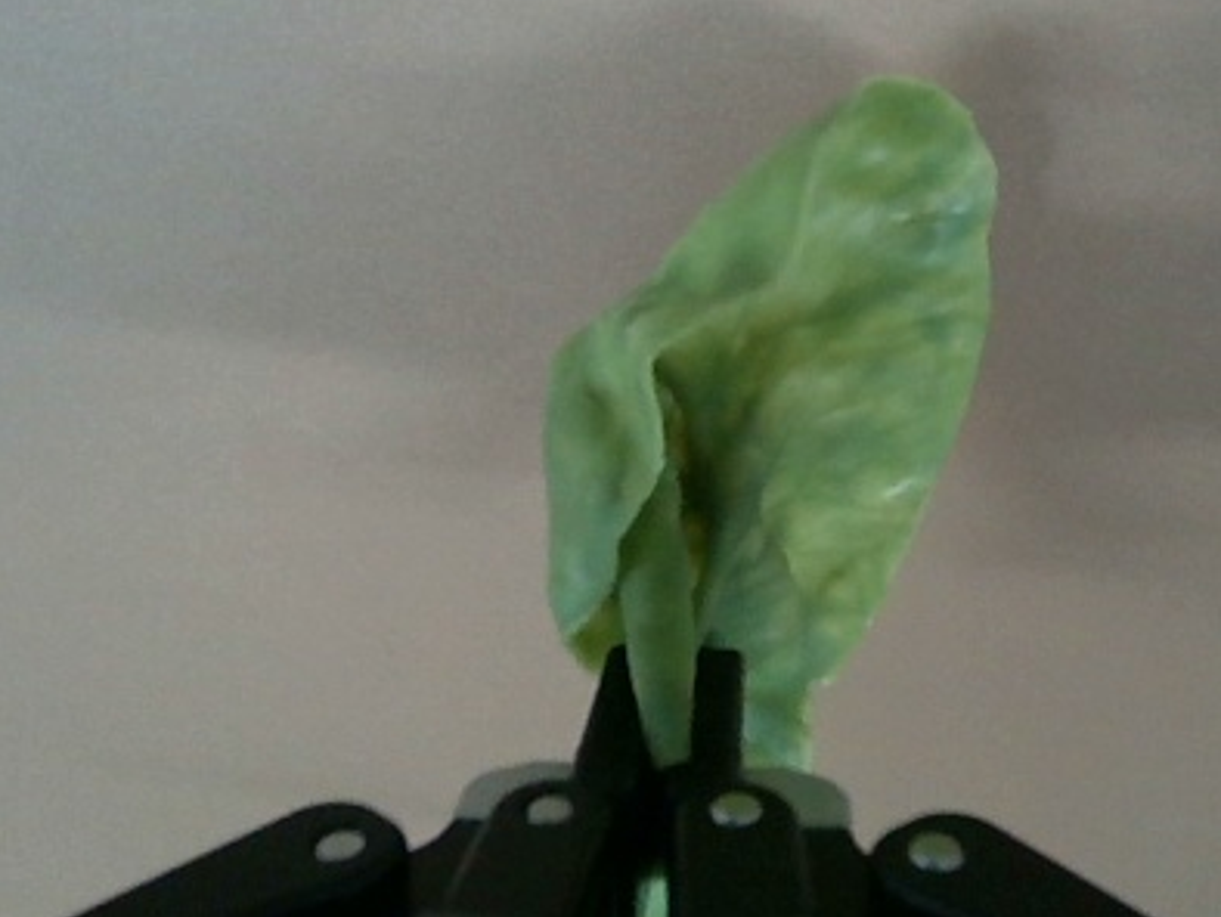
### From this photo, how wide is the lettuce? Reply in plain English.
The lettuce: about 1.9 inches.

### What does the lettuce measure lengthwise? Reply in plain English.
3.2 inches end to end.

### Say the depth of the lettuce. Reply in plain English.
Roughly 6.0 inches from the viewpoint.

